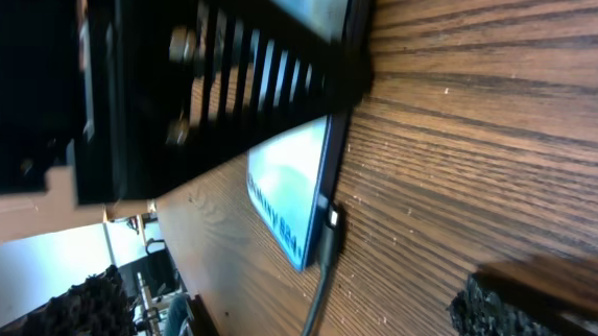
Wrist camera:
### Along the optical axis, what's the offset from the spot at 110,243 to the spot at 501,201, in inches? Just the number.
-150.1

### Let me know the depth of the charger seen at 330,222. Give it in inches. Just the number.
5.9

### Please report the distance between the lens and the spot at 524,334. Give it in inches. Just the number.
2.8

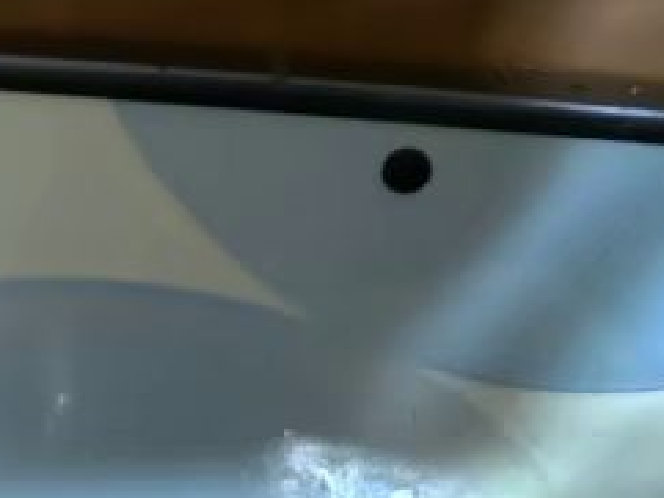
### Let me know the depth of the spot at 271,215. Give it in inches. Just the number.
2.4

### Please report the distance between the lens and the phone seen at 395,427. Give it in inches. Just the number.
2.7

